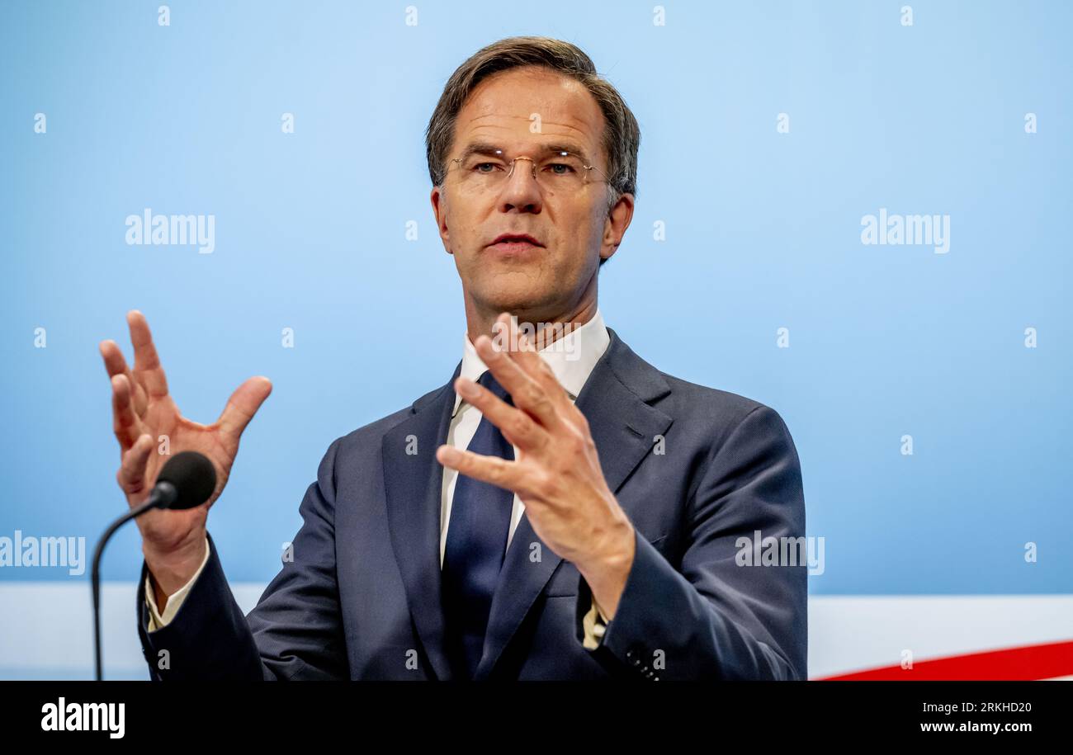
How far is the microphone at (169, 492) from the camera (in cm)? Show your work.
Edge pixels: (216, 467), (94, 671)
Real size across the view ≈ 16.9 cm
Size in pixels = √((216 − 94)² + (671 − 467)²) = 238 px
Focal length ≈ 2910 px
Depth = focal length × real size / size in pixels = 2910 × 16.9 / 238 = 206.6 cm
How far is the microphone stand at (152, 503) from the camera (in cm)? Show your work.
Edge pixels: (170, 485), (93, 677)
Real size across the view ≈ 14.6 cm
Size in pixels = √((170 − 93)² + (677 − 485)²) = 207 px
Depth = focal length × real size / size in pixels = 2910 × 14.6 / 207 = 205.2 cm
